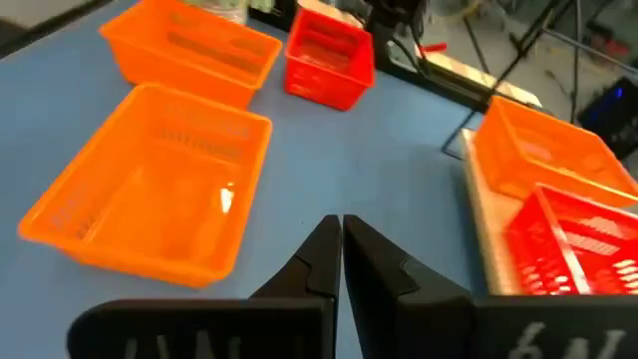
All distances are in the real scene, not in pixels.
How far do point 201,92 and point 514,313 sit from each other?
33.5 centimetres

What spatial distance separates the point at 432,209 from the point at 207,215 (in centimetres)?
23.6

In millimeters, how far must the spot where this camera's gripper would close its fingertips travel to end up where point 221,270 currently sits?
108

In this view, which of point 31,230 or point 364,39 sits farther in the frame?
point 364,39

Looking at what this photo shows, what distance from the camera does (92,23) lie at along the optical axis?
0.378 meters

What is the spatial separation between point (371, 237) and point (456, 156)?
0.398 m

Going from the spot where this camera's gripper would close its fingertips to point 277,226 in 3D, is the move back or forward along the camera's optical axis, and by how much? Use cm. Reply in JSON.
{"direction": "forward", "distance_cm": 17.4}

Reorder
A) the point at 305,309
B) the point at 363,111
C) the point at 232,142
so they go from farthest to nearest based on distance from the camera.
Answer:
the point at 363,111 > the point at 232,142 > the point at 305,309

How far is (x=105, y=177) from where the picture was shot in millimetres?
233

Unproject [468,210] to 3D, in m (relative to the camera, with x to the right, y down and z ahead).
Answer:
(0.176, 0.039, 0.377)

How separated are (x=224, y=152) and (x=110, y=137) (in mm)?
95

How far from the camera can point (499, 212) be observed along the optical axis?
0.321 meters

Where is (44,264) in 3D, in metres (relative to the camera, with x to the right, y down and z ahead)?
(-0.177, 0.057, 0.208)

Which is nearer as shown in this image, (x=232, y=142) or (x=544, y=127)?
(x=232, y=142)

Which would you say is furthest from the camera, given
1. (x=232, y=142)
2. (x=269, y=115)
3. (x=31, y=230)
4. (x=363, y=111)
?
(x=363, y=111)

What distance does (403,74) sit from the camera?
0.533 metres

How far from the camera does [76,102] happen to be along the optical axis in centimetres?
29.8

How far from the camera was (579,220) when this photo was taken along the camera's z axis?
29.8 cm

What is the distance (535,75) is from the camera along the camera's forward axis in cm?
325.3

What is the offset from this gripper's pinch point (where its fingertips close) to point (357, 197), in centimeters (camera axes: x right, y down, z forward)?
(3.1, 0.3, 22.6)

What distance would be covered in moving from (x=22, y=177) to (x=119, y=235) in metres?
0.087

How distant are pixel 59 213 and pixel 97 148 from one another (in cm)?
4.8

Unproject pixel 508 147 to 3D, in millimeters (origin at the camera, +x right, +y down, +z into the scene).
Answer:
(192, -30, 322)

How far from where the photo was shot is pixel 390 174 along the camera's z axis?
1.236 feet

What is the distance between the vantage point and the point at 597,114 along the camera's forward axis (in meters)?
2.730

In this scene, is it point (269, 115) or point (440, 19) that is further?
point (440, 19)

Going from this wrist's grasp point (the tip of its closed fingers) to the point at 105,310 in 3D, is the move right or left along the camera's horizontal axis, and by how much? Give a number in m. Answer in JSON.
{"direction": "left", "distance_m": 0.033}
